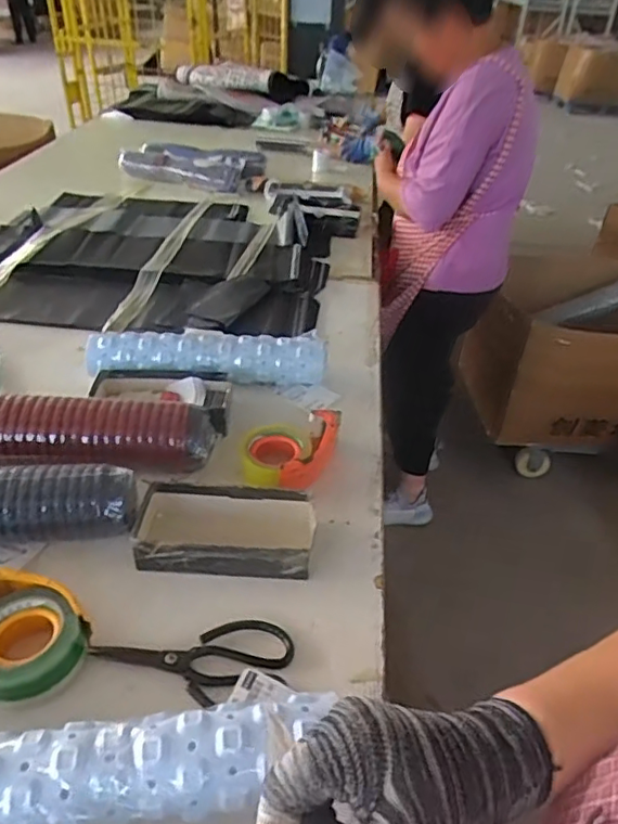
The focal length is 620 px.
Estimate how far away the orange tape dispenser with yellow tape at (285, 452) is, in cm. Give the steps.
Edges: (242, 450), (334, 450)
True size ≈ 13.2 cm
Size in the image = 334 - 242 = 92 px
Distance from the camera = focal length · true size / size in the image = 620 · 13.2 / 92 = 89.0 cm
